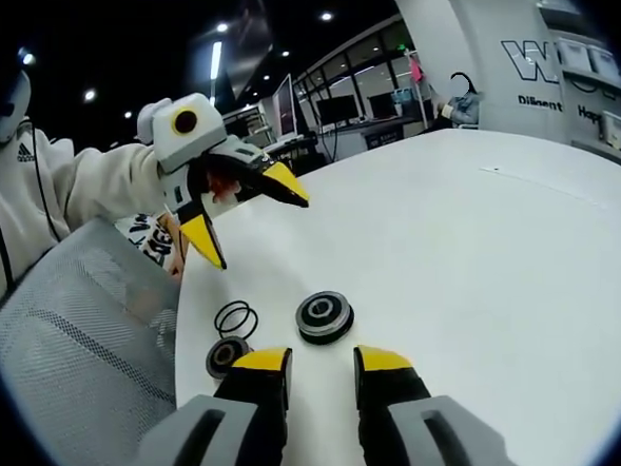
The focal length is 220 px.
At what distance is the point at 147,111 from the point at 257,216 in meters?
0.321

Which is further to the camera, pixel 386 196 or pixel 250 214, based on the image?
pixel 250 214

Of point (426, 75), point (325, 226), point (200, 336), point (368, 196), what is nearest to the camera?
point (200, 336)

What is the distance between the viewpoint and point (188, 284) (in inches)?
11.95

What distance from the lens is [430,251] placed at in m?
0.201

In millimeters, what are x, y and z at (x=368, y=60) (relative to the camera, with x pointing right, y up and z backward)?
(986, 3035, -2956)

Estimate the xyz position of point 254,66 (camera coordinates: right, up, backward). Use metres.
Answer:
(-0.193, 0.574, -0.596)

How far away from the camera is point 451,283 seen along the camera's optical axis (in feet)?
0.518

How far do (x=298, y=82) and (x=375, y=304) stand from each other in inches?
203.14

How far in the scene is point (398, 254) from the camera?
0.215 metres

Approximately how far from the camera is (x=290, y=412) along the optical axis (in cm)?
10.9

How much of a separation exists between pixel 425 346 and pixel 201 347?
0.650 feet

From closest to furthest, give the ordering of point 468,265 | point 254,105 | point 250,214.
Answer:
point 468,265 → point 250,214 → point 254,105

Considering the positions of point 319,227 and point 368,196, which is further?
point 368,196

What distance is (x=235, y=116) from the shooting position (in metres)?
4.203

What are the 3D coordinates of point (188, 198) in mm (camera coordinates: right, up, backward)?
(-103, 30, -168)

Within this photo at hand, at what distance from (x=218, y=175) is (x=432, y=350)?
0.835 feet

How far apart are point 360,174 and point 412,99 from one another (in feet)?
7.754

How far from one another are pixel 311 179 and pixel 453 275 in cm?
47.7

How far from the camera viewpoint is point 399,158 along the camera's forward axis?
53.7 centimetres

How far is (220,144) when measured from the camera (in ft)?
0.693

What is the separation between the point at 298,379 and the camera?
0.131 m

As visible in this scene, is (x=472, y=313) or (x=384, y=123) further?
(x=384, y=123)
